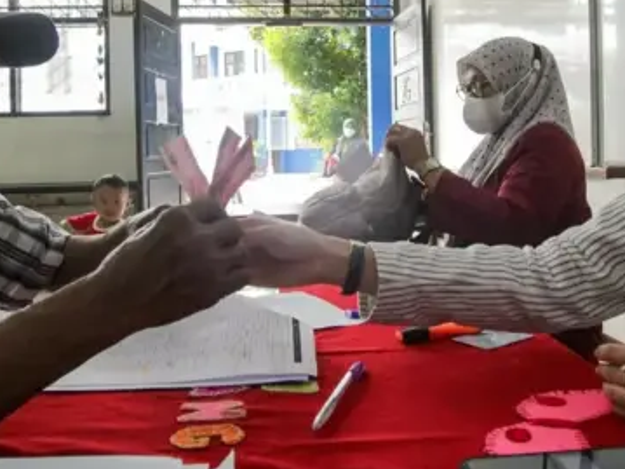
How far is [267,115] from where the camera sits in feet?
30.0

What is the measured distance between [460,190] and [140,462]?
4.88ft

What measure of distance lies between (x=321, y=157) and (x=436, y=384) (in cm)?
705

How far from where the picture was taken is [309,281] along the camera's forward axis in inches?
46.3

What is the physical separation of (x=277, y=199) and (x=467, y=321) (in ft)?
15.9

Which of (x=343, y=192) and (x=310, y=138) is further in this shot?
(x=310, y=138)

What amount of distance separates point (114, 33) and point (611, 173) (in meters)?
4.46

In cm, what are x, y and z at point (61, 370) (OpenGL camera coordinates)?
(-26, -14, -82)

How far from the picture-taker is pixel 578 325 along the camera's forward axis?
1.16 metres

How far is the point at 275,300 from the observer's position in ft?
5.14

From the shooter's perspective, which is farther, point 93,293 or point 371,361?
point 371,361

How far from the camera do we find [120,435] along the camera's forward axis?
0.86m

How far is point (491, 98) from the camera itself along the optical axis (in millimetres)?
2313

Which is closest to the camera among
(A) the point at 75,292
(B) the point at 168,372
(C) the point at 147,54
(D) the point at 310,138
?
(A) the point at 75,292

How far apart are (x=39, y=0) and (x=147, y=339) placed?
208 inches

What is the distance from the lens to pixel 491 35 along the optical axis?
3617 millimetres

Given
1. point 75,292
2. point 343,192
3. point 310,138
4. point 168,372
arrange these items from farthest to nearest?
point 310,138 > point 343,192 > point 168,372 > point 75,292

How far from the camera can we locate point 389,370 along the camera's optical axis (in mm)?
1061

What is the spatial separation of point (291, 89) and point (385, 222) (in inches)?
273

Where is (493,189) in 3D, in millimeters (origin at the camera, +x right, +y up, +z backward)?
(536, 136, -2206)

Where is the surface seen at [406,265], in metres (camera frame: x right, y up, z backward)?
(0.14, -0.04, -1.12)

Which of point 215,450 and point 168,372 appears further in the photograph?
point 168,372

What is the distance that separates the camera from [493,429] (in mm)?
827
